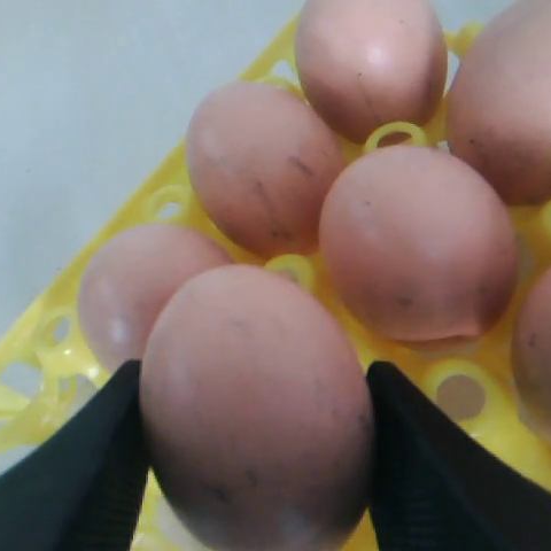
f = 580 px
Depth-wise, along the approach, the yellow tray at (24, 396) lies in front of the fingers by 6.0 cm.
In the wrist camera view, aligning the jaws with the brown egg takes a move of 0.1 cm left and 2.2 cm up.
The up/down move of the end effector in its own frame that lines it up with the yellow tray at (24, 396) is 3.4 cm down.
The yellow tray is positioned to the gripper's left.
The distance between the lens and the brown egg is 8.7 cm.
